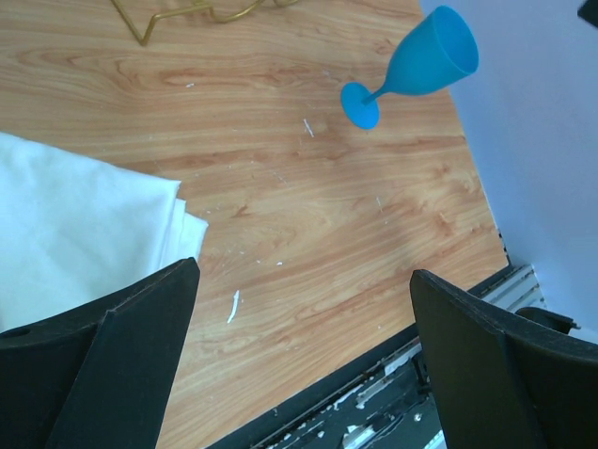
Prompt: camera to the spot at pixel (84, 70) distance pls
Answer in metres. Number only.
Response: 0.344

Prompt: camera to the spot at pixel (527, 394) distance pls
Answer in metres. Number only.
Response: 0.070

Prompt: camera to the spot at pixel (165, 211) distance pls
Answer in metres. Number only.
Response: 0.329

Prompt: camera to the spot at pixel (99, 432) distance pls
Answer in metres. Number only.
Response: 0.082

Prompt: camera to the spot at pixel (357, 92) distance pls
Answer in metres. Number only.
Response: 0.549

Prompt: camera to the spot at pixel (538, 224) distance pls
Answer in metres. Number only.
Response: 0.702

